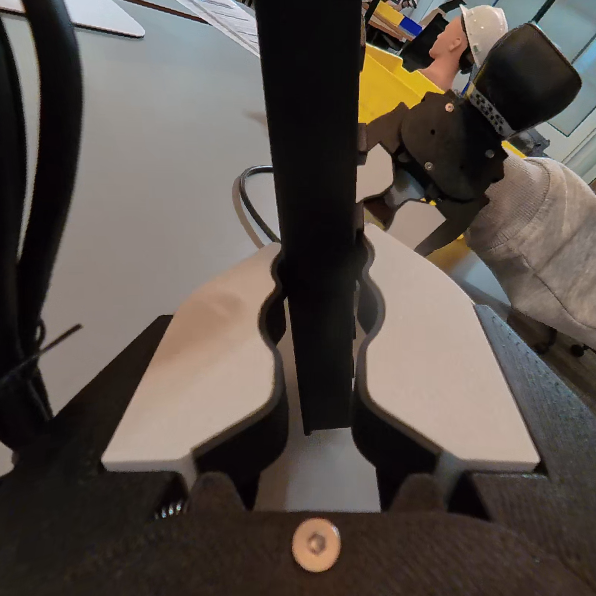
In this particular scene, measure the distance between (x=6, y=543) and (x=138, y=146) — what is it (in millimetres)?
286

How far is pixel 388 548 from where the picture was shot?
51mm

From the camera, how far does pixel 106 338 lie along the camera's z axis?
0.606ft

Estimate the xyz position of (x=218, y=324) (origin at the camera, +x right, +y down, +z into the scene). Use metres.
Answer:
(-0.017, 0.005, 0.092)

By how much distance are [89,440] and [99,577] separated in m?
0.024

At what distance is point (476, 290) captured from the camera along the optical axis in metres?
0.417

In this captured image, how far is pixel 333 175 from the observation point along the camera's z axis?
0.094m

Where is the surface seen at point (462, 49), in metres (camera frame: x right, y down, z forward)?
(0.665, -1.002, 1.505)

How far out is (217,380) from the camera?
3.12 inches

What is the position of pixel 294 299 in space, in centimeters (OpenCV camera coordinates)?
(-0.1, 0.0, 11.9)

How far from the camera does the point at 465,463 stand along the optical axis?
0.063 metres

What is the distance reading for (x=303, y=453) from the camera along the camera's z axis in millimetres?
193

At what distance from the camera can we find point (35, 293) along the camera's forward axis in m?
0.073

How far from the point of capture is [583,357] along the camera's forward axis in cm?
231.9

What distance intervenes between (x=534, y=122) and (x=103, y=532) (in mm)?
228
